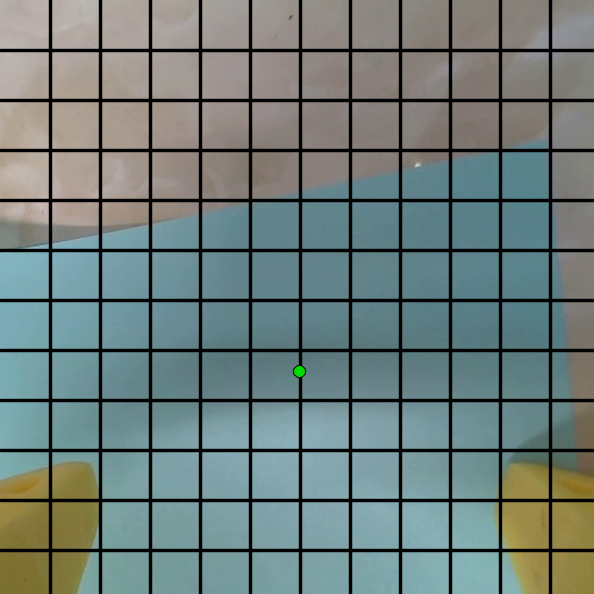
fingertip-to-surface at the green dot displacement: Left by 1 mm; up by 16 mm; forward by 16 mm
